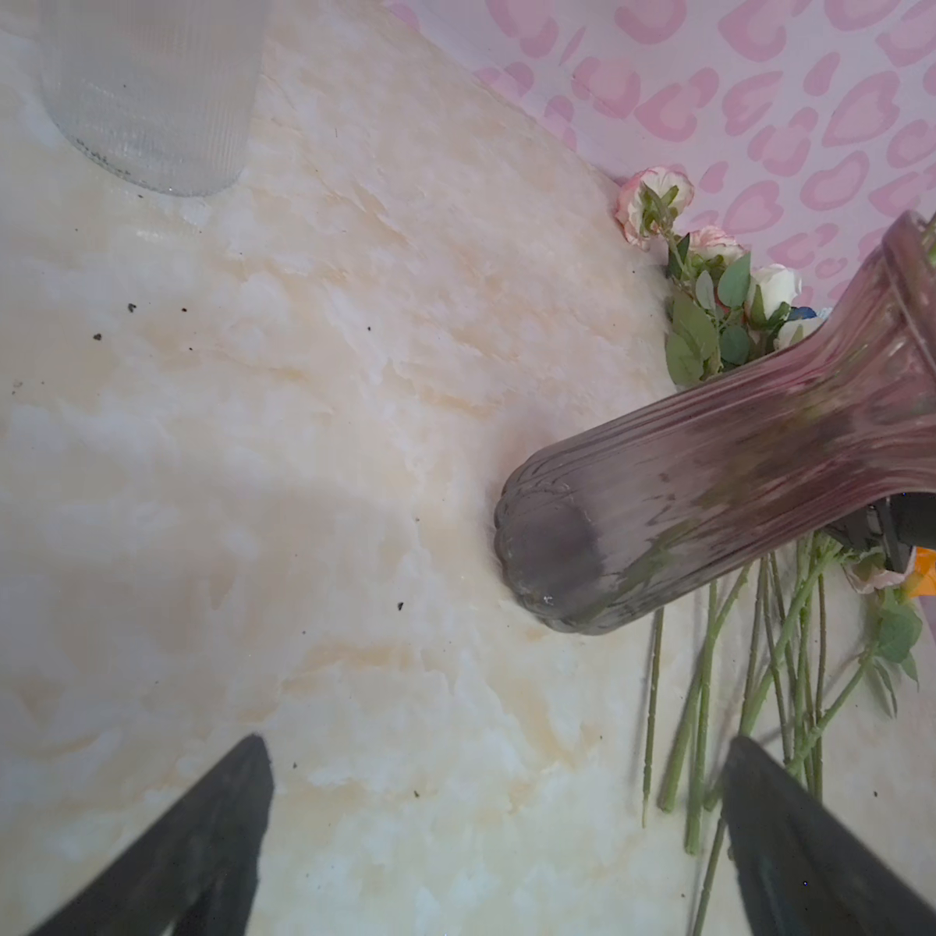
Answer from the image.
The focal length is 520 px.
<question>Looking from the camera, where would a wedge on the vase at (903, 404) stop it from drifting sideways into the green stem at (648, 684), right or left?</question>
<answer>left</answer>
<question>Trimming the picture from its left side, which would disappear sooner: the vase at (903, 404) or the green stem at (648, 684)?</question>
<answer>the green stem</answer>
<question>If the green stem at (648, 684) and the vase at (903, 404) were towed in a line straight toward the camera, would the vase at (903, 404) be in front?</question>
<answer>yes</answer>
